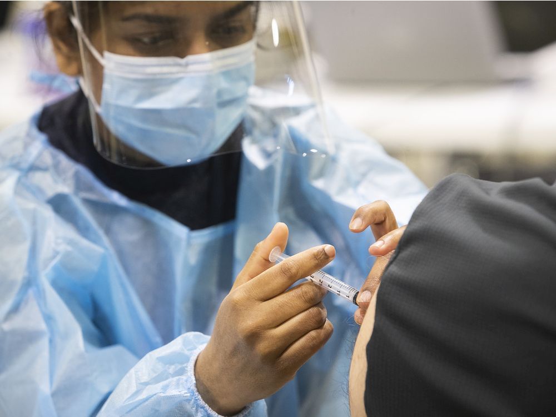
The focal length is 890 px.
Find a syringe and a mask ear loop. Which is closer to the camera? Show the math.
Syringe: pixel (322, 278), depth: about 69.6 cm
Mask ear loop: pixel (94, 53), depth: about 86.2 cm
Depths: 69.6 < 86.2
Closer to the camera: syringe
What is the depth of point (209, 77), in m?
0.861
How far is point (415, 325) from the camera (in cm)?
58.0
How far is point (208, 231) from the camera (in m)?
0.908
